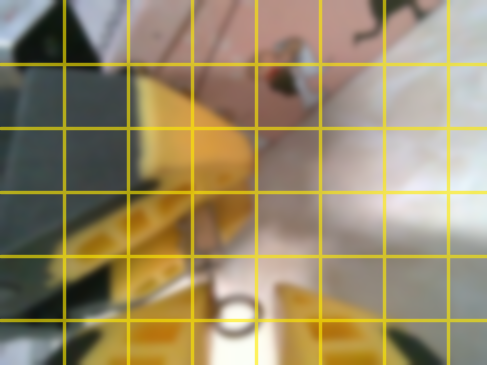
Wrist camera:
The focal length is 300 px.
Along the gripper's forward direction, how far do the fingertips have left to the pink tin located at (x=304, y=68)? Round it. Approx. 0.06 m
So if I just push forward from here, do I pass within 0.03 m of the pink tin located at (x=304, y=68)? No
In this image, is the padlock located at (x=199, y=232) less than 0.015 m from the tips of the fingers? No
